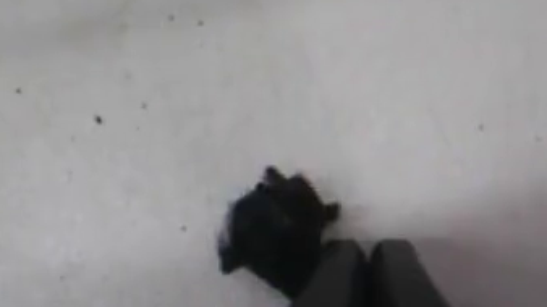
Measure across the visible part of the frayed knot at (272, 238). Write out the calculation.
Physical size ≈ 1.8 cm
Edge pixels: (257, 276), (300, 173)
Apparent size = √((300 − 257)² + (276 − 173)²) = 112 px
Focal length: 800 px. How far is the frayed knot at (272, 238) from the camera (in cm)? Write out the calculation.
Distance from the camera = focal length × physical size ÷ apparent size = 800 × 1.8 ÷ 112 = 12.9 cm
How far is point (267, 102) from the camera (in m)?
0.136
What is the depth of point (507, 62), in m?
0.137
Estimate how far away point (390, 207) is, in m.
0.133
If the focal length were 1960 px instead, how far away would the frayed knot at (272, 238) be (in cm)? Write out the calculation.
Distance from the camera = focal length × physical size ÷ apparent size = 1960 × 1.8 ÷ 112 = 31.5 cm
